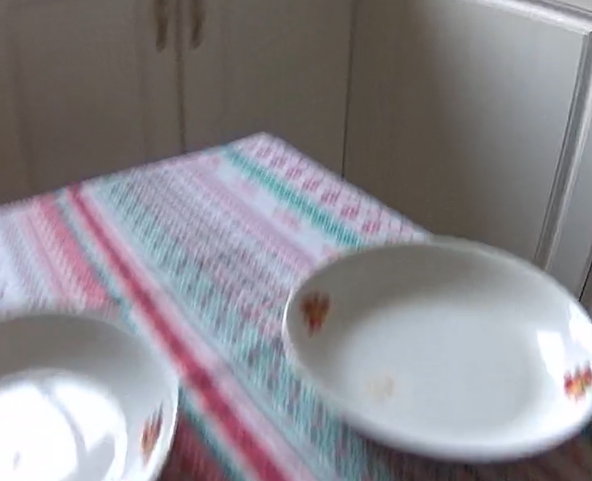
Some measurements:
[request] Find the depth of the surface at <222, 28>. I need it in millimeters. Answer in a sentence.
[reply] I'd say 1046 millimeters.
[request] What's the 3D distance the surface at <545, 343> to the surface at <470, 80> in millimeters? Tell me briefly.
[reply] Roughly 728 millimeters.
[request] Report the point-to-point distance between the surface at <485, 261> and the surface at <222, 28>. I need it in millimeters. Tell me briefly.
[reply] Somewhere around 822 millimeters.
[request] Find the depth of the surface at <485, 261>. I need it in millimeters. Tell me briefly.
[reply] Maybe 378 millimeters.
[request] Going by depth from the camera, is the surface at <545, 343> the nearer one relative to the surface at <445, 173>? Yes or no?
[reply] Yes
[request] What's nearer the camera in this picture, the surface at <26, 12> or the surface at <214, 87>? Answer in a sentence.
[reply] The surface at <26, 12> is nearer the lens.
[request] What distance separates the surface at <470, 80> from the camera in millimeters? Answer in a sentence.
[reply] The camera is 966 millimeters from the surface at <470, 80>.
